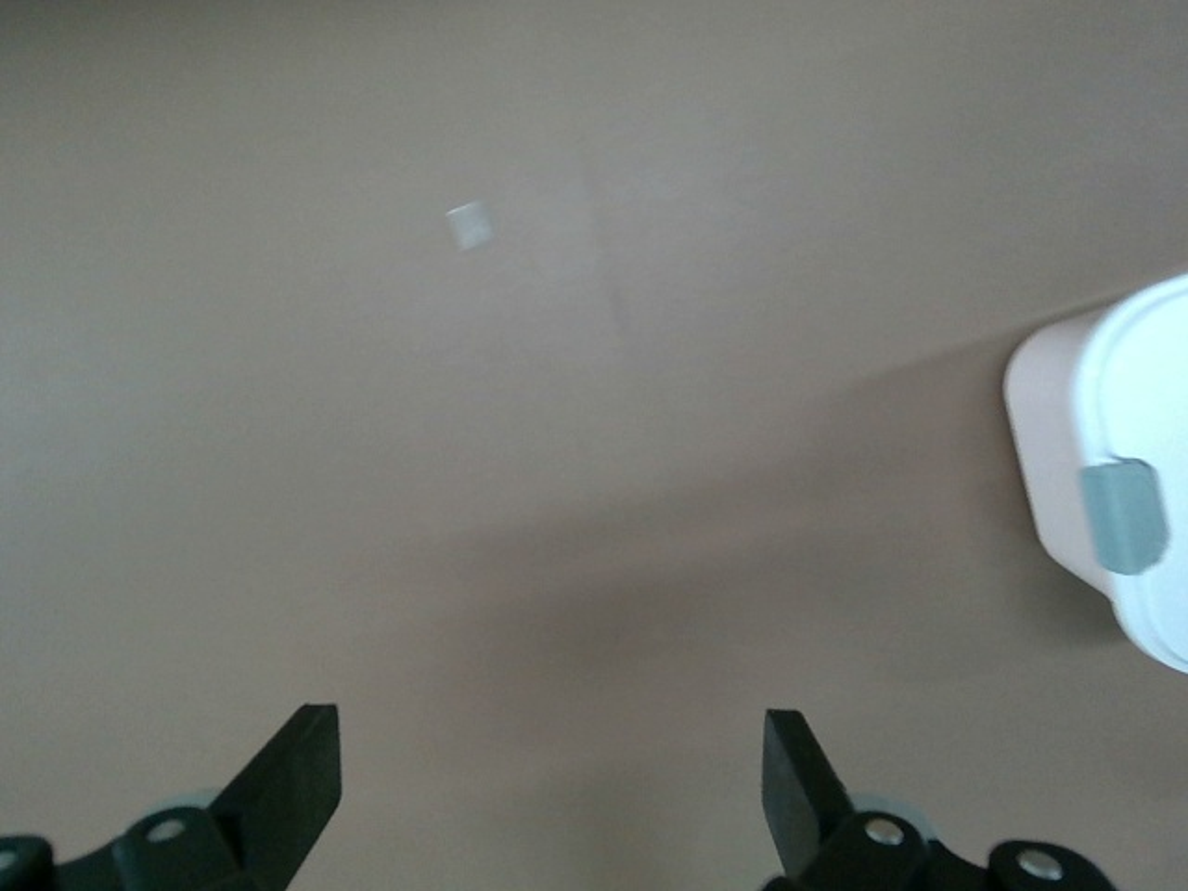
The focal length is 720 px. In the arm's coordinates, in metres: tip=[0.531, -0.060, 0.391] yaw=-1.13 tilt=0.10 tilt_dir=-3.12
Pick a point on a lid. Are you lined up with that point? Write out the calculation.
Lid: pixel (1133, 375)
Going straight down, the gripper lands at: (607, 442)
Offset right in the image ≈ 0.306 m
Offset up in the image ≈ 0.058 m
Image right, in the arm's axes = (cos(yaw), sin(yaw)) = (cos(-1.13), sin(-1.13)) = (0.427, -0.904)
Image up, in the arm's axes = (-sin(yaw), cos(yaw)) = (0.904, 0.427)
Move = offset right · image right + offset up · image up = 0.306 · (0.427, -0.904) + 0.058 · (0.904, 0.427) = (0.183, -0.252) m
New position = tip + move = (0.531, -0.060) + (0.183, -0.252) = (0.714, -0.312) m
Length of the move = √(0.183² + (-0.252)²) = 0.311 m
Lined up (within 0.02 m)? 0.311 ≥ 0.02, so no
